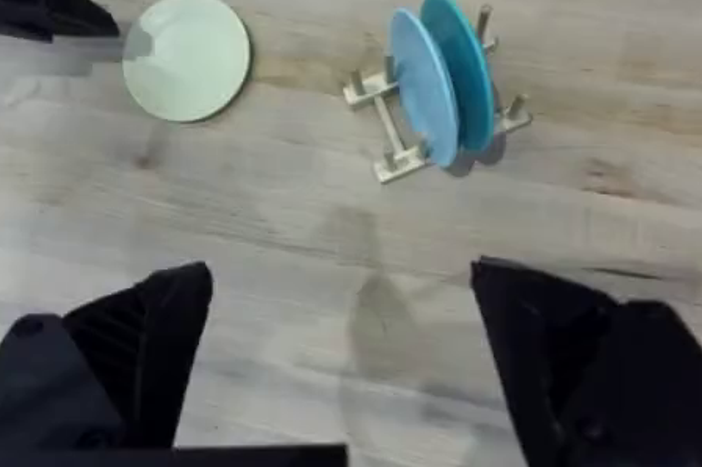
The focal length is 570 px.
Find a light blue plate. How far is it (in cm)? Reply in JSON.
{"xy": [422, 76], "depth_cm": 38.8}
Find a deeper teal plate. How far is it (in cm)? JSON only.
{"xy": [444, 19], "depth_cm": 37.7}
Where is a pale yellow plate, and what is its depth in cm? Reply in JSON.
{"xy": [185, 65], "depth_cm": 49.9}
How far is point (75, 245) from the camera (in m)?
0.502
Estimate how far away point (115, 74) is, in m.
0.512
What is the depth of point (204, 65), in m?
0.496
